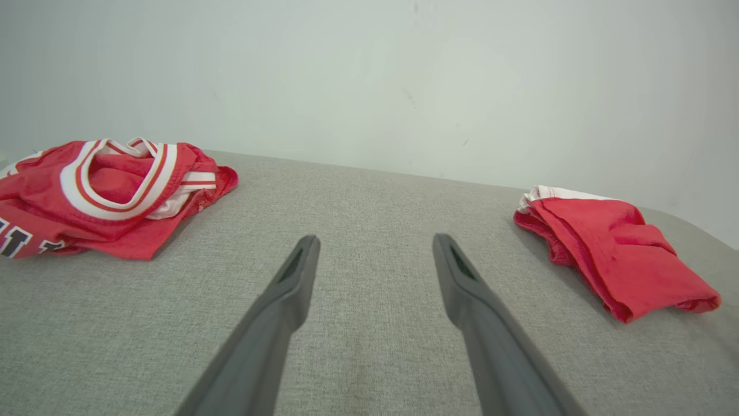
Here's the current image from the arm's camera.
Out of the point at (577, 241) and the point at (243, 267), which one is the farther away?
Answer: the point at (577, 241)
Quick one: depth of the point at (581, 337)? Roughly is fine. Don't use digits.
Answer: twenty-one centimetres
Which is nearer in depth, the point at (644, 200) or the point at (340, 240)?
Answer: the point at (340, 240)
Give me the range from the camera to the point at (150, 93). Roughly is fine. Don't use digits.
Answer: sixty-one centimetres
Tell me the distance from the camera to the point at (77, 95). Roughly is fine. Don't use digits.
Answer: sixty centimetres
